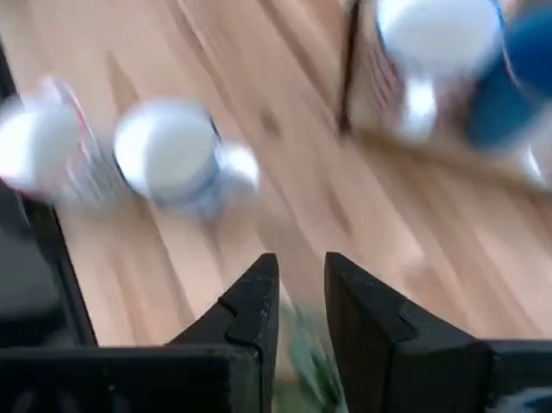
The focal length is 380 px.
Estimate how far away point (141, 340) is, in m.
0.35
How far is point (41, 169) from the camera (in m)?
0.31
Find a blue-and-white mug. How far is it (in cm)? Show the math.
Position in the image: (186, 169)
Opposite edges: (148, 198), (214, 126)
Size in the image = √((214 − 148)² + (198 − 126)²) = 98 px
Physical size ≈ 7.7 cm
Depth = focal length × physical size / size in the image = 380 × 7.7 / 98 = 29.9 cm
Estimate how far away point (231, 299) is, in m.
0.07
